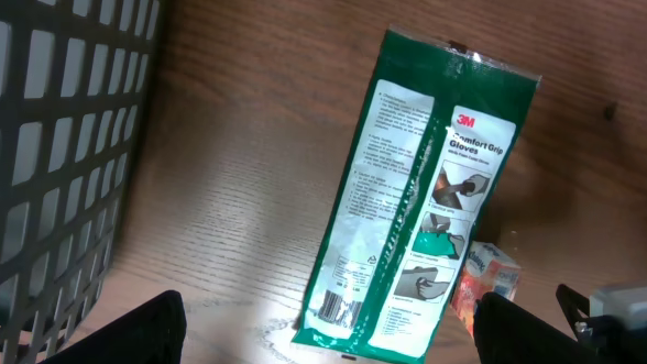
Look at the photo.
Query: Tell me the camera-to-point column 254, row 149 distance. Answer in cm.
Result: 31.6
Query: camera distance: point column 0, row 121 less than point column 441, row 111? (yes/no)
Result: Yes
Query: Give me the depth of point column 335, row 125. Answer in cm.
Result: 31.4
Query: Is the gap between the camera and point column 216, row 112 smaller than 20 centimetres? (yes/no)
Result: No
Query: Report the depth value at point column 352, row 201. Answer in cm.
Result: 31.8
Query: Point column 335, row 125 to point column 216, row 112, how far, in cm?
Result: 10.3
